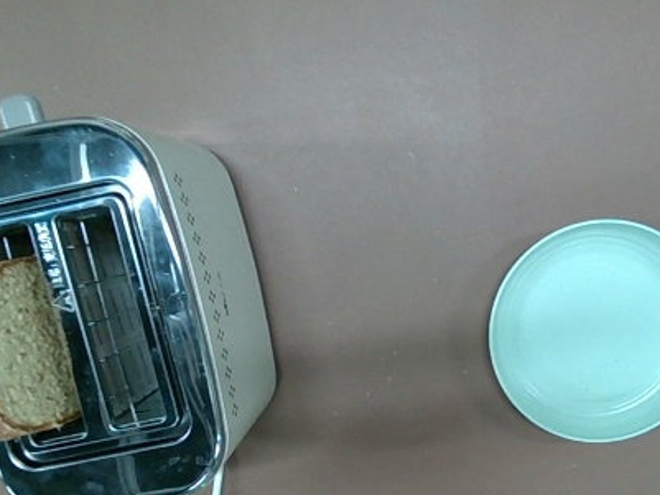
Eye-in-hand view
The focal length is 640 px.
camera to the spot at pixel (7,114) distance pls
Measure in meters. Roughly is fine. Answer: 0.45 m
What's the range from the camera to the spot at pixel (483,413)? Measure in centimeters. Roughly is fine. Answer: 57 cm
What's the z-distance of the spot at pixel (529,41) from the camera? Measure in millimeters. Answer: 539 mm
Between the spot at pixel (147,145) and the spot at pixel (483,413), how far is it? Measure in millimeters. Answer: 364 mm
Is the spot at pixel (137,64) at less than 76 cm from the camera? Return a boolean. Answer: true
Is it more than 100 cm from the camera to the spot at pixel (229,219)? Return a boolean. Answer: false
